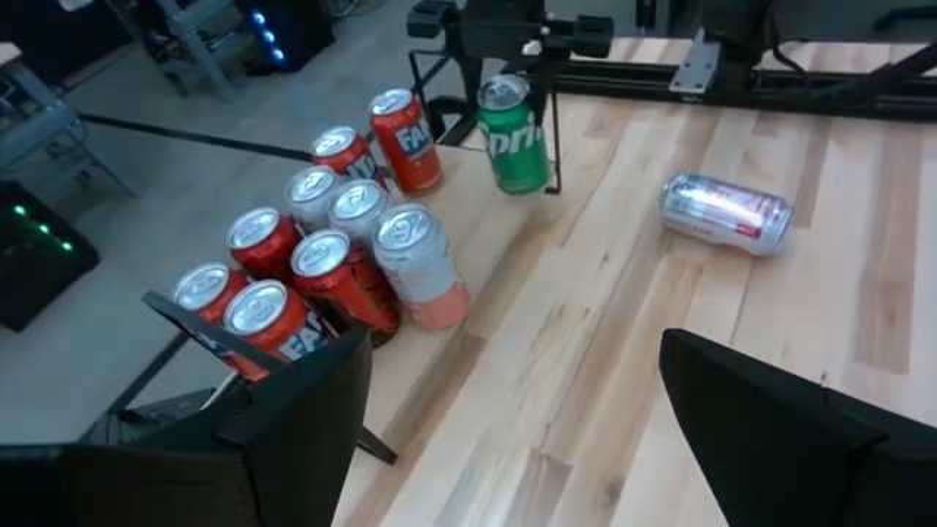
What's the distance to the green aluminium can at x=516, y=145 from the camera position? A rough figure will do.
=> Maybe 19 inches.
